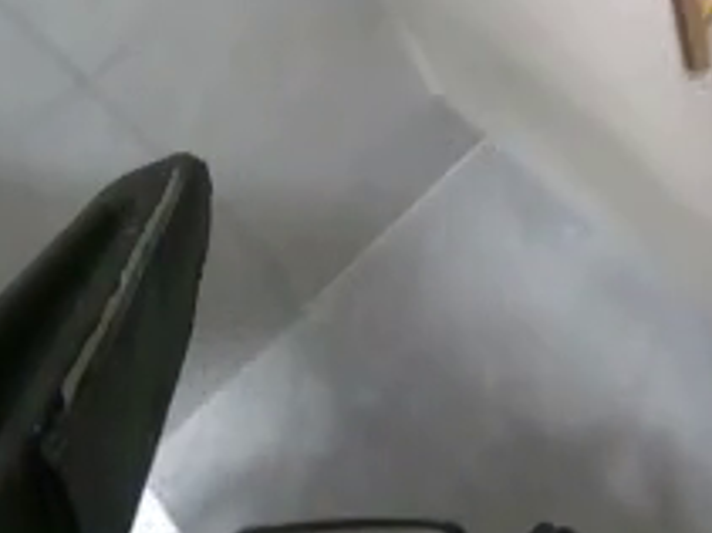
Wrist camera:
Which one is closer to the lens, the surface at [413, 328] or the surface at [673, 409], in this image?
a) the surface at [413, 328] b) the surface at [673, 409]
b

Which one is closer to the lens, the surface at [453, 133] or the surface at [396, 28], in this image?
a) the surface at [453, 133] b) the surface at [396, 28]
b

Let me know the depth of the surface at [237, 436].
a) 9.9 inches b) 16.5 inches c) 45.4 inches d) 27.4 inches
c

Distance of the surface at [447, 109] from the lens?
a) 82.9 inches b) 337.3 inches c) 41.1 inches d) 167.2 inches
c

Work out how far the surface at [447, 109] is from the surface at [453, 133].
a) 1.6 inches b) 2.9 inches
a

